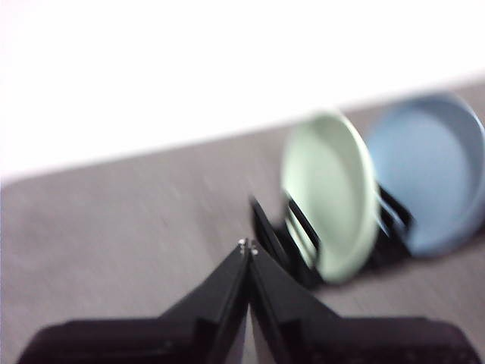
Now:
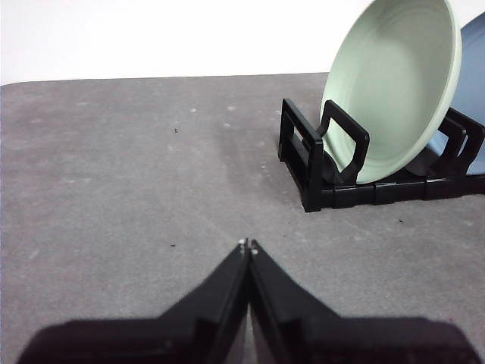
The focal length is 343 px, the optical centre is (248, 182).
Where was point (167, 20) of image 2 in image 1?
[140, 104]
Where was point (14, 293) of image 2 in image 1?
out of view
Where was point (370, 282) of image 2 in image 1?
hidden
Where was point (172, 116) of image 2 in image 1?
[159, 203]
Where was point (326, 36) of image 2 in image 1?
[286, 89]
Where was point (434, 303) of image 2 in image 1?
out of view
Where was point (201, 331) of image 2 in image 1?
on the gripper
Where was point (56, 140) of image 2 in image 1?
[63, 253]
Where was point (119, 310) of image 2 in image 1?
out of view
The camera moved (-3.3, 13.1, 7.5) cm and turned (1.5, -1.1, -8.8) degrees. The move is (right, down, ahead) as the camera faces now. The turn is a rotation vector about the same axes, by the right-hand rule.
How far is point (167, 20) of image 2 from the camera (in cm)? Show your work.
Match in image 1: (140, 104)
Lens distortion: small
Corrected for the turn = (140, 104) rotated by (-1.5, 1.1, 8.8) degrees = (160, 99)
Disparity in y = 99 - 20 = 79 px
Pixels from centre = 99 - 182 = -83 px
Depth = (focal length * move down - pixels from centre * move ahead) / disparity = (343 * 13.1 - (-83) * 7.5) / 79 = (4493.3 - (-622.5)) / 79 = 5115.8 / 79 = 64.8 cm
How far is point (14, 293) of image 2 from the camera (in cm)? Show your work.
Match in image 1: out of view, so can't triangulate
Depth ≈ 24.6 cm
